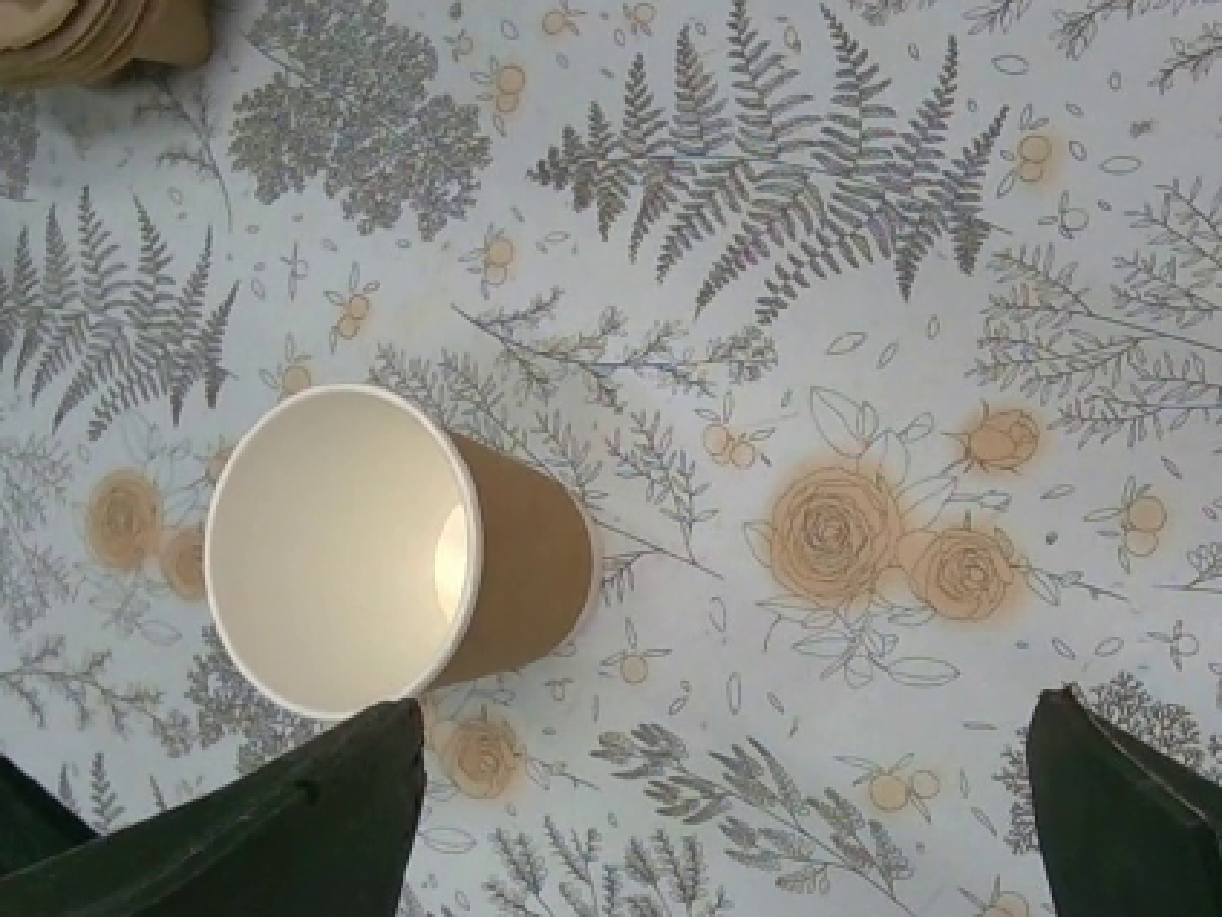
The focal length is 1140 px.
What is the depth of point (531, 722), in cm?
37.5
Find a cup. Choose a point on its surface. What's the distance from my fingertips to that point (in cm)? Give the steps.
Where the fingertips would meet: pixel (725, 726), depth ≈ 14.9 cm
Cup: pixel (384, 560), depth ≈ 36.0 cm
Ahead = object depth − fingertip depth = 36.0 − 14.9 = 21.1 cm
Right of the fingertips ≈ -11.0 cm
Down from the fingertips ≈ -2.5 cm
Distance = √(ahead² + right² + down²) = √(21.1² + (-11.0)² + (-2.5)²) = 23.9 cm
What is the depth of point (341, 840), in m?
0.12
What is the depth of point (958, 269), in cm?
33.0
